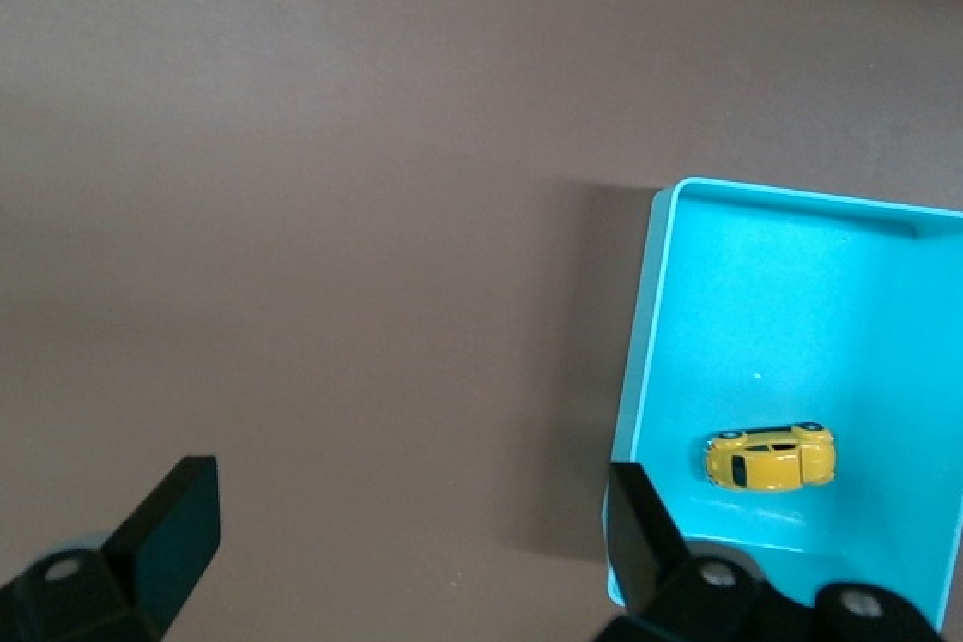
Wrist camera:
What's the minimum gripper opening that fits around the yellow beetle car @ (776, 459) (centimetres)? 4.7 centimetres
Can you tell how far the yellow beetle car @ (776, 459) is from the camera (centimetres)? 53.7 centimetres
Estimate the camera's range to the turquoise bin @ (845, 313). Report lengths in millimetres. 559 millimetres
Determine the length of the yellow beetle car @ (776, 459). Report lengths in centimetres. 10.5 centimetres
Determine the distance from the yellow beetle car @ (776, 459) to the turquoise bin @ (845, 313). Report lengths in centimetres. 13.7 centimetres
